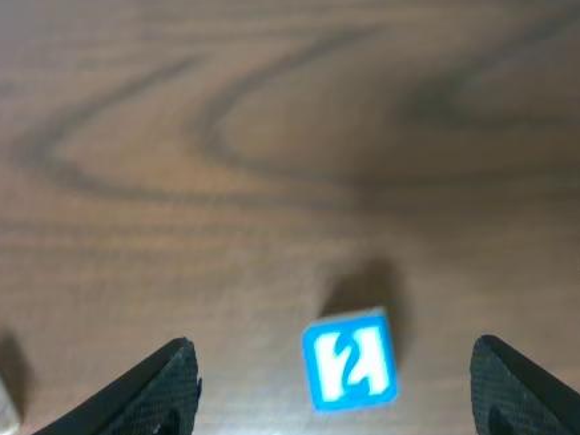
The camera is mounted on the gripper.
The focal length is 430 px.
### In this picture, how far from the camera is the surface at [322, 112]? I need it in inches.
7.7 inches

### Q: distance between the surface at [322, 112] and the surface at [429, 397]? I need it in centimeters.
13.0 centimeters

